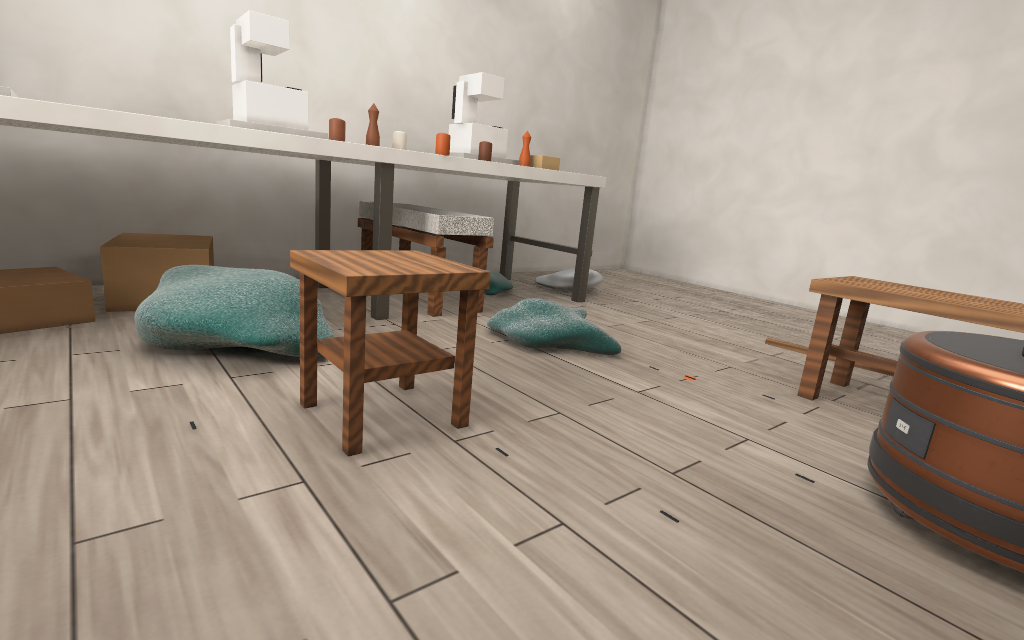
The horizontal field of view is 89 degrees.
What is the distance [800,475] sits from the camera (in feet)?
4.87

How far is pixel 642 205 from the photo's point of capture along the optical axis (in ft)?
17.76

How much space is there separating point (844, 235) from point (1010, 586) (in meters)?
3.48

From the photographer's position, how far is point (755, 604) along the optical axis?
38.74 inches

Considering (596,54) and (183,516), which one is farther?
(596,54)

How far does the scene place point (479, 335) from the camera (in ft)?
8.52

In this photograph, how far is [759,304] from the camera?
425.1cm

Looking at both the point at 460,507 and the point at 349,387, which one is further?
the point at 349,387

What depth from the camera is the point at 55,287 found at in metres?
2.11

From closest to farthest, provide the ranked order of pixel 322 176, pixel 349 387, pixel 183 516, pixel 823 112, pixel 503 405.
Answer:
pixel 183 516, pixel 349 387, pixel 503 405, pixel 322 176, pixel 823 112

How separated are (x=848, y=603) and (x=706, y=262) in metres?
4.22

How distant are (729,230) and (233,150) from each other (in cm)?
393.6

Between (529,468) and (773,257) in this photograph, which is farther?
(773,257)

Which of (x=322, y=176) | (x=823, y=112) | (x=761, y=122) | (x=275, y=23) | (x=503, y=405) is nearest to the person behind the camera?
(x=503, y=405)

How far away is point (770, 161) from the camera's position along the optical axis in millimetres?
4391

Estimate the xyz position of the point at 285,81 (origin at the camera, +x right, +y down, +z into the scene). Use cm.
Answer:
(-137.7, -145.0, 319.4)

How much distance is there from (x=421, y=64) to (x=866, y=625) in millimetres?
3841

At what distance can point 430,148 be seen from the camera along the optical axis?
3903 mm

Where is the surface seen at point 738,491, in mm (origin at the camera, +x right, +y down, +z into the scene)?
(593, 449, 1376)

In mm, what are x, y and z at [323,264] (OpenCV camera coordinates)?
(-483, -142, 1347)

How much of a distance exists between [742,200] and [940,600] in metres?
4.08

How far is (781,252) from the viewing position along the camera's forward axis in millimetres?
4381

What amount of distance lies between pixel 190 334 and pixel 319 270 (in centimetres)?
78.6
